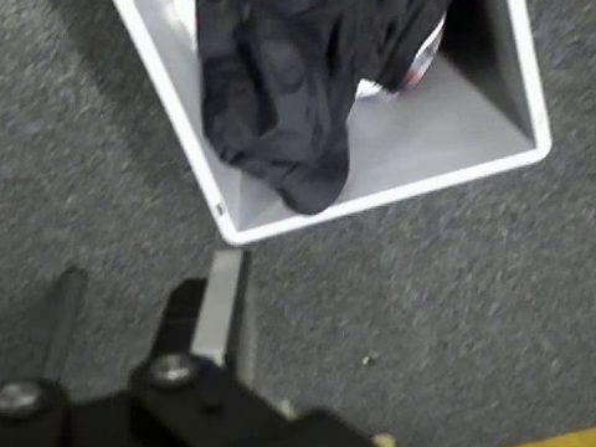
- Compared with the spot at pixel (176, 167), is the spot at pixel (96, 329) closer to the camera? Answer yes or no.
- no
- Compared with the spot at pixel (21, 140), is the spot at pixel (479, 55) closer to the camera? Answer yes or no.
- yes
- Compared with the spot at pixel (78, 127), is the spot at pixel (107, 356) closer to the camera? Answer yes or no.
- no
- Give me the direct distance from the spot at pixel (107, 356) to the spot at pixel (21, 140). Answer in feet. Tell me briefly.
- Just about 2.2 feet.
